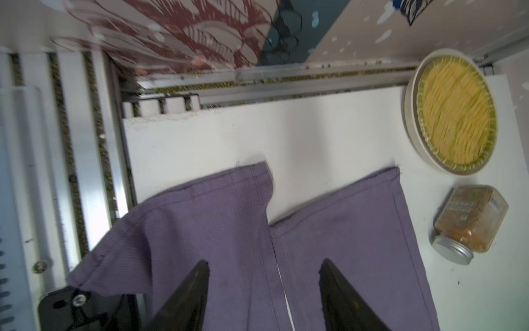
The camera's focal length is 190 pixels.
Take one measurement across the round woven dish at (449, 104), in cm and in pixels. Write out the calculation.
True span ~ 19.1 cm
Edge pixels: (433, 52), (466, 175)
Apparent span = sqrt((466 - 433)**2 + (175 - 52)**2) = 127 px
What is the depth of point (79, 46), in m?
0.190
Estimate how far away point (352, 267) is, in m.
0.261
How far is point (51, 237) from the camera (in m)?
0.177
